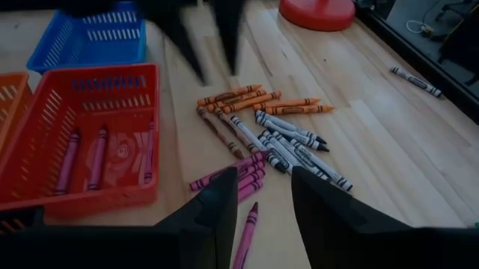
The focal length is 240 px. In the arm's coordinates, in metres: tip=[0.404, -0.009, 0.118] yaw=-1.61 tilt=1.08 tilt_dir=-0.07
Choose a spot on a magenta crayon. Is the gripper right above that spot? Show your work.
Magenta crayon: at (250, 225)
Where the gripper would land: (246, 254)
Gap right in the picture: about 0.003 m
Gap up in the picture: about 0.023 m
Picture right, in the arm's axes = (cos(yaw), sin(yaw)) = (cos(-1.61), sin(-1.61)) = (-0.039, -0.999)
Picture up, in the arm's axes = (-sin(yaw), cos(yaw)) = (0.999, -0.039)
Move = gap right * picture right + gap up * picture up = 0.003 * (-0.039, -0.999) + 0.023 * (0.999, -0.039) = (0.023, -0.004) m
Goal = tip + move = (0.404, -0.009) + (0.023, -0.004) = (0.427, -0.013) m
Distance to move = sqrt(0.023^2 + (-0.004)^2) = 0.023 m
Lined up (within 0.02 m)? 0.023 >= 0.02, so no
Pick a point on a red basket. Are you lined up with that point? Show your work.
Red basket: at (87, 98)
Where the gripper would land: (246, 254)
Gap right in the picture: about -0.180 m
Gap up in the picture: about 0.150 m
Picture right, in the arm's axes = (cos(yaw), sin(yaw)) = (cos(-1.61), sin(-1.61)) = (-0.039, -0.999)
Picture up, in the arm's axes = (-sin(yaw), cos(yaw)) = (0.999, -0.039)
Move = gap right * picture right + gap up * picture up = -0.180 * (-0.039, -0.999) + 0.150 * (0.999, -0.039) = (0.157, 0.174) m
Goal = tip + move = (0.404, -0.009) + (0.157, 0.174) = (0.561, 0.165) m
Distance to move = sqrt(0.157^2 + 0.174^2) = 0.234 m
Lined up (within 0.02 m)? 0.234 >= 0.02, so no
